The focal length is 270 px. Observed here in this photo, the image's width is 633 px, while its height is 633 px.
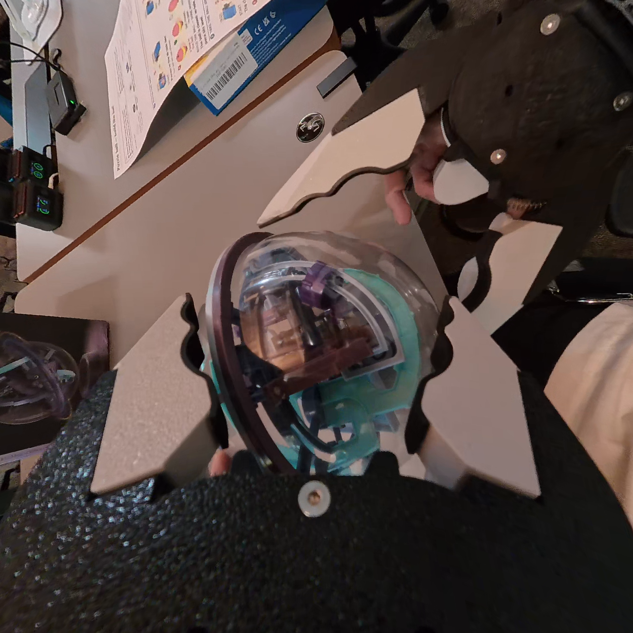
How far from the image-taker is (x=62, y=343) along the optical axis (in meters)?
0.359

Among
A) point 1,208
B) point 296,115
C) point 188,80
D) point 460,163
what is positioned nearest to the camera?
point 460,163

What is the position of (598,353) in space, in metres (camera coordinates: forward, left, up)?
(0.234, -0.249, -0.032)

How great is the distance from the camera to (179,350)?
0.297ft

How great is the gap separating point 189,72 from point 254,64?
0.270ft

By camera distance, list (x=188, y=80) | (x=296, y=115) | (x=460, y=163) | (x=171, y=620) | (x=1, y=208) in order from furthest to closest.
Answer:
(x=1, y=208)
(x=188, y=80)
(x=296, y=115)
(x=460, y=163)
(x=171, y=620)

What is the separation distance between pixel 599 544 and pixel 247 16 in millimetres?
471

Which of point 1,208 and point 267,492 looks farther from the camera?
point 1,208

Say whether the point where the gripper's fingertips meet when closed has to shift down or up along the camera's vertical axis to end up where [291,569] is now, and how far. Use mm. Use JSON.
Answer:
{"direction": "down", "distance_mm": 54}

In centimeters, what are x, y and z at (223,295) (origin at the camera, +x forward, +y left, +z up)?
(11.2, 3.9, 0.9)

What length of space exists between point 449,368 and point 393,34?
1.346 metres

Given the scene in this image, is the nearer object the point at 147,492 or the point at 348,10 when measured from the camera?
the point at 147,492

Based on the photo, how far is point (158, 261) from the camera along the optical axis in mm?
385

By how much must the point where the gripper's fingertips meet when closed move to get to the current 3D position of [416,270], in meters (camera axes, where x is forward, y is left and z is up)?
(0.087, -0.091, 0.027)

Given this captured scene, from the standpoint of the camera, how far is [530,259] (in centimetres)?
13.2

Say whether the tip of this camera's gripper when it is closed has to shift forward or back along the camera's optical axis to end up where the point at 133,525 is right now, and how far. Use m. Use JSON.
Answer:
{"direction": "back", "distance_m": 0.105}

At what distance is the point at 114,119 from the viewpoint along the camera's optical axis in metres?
0.477

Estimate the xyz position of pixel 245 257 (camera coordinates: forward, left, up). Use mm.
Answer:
(134, 36, 30)

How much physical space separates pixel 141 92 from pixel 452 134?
0.507 meters

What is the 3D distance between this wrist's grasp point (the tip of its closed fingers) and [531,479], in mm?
117

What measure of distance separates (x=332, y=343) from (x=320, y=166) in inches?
3.58

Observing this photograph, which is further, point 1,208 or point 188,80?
point 1,208

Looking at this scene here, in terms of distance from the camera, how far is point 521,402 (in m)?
0.074

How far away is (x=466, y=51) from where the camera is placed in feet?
0.358

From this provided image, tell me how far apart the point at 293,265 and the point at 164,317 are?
2.38 inches

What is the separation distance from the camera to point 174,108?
16.21 inches

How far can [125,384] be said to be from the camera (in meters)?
0.078
